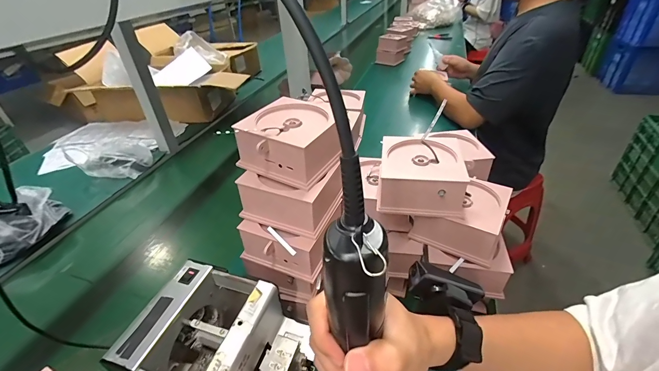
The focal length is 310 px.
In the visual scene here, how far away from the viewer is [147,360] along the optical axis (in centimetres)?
31.7

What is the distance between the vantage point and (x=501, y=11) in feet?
6.80

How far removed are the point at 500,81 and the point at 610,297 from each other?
628 mm

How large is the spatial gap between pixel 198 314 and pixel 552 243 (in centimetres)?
169.5

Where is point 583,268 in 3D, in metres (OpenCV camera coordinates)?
(1.200, 0.394, 1.465)

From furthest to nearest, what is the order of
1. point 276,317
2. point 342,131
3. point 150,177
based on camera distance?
1. point 150,177
2. point 276,317
3. point 342,131

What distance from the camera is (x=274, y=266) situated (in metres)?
0.40

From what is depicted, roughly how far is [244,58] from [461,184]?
1.16 m

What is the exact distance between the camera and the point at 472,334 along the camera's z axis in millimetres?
269

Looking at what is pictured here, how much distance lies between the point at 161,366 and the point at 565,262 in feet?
5.77

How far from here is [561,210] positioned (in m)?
1.53

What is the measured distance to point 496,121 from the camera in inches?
34.35

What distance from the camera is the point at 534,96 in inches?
32.52

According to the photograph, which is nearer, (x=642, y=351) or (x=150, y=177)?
(x=642, y=351)

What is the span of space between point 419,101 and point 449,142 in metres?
0.55

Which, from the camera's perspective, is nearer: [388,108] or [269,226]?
[269,226]

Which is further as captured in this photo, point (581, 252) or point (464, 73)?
point (581, 252)

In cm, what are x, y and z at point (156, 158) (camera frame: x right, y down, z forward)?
(-47.9, -7.5, 85.7)

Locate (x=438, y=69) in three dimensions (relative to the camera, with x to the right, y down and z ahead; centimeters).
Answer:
(40.5, -43.0, 114.8)

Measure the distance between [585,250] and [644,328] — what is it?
1.54m

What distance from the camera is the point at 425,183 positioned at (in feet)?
1.22

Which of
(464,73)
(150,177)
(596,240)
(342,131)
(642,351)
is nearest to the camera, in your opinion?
(342,131)

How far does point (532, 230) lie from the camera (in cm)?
121.1
